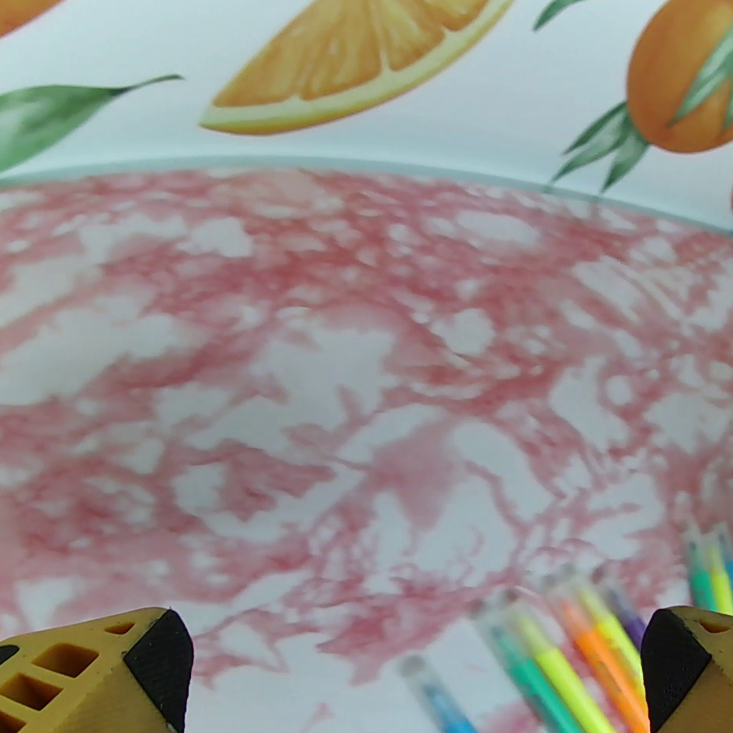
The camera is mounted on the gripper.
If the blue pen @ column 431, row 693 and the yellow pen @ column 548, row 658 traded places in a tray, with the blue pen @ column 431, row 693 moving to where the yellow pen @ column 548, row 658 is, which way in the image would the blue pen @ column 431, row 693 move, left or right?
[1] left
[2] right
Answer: [2] right
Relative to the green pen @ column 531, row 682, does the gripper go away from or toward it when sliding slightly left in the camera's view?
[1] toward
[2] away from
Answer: [2] away from
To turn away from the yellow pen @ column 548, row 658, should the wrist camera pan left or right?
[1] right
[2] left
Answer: [2] left
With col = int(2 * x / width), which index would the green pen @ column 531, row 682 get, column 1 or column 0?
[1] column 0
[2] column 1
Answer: [2] column 1
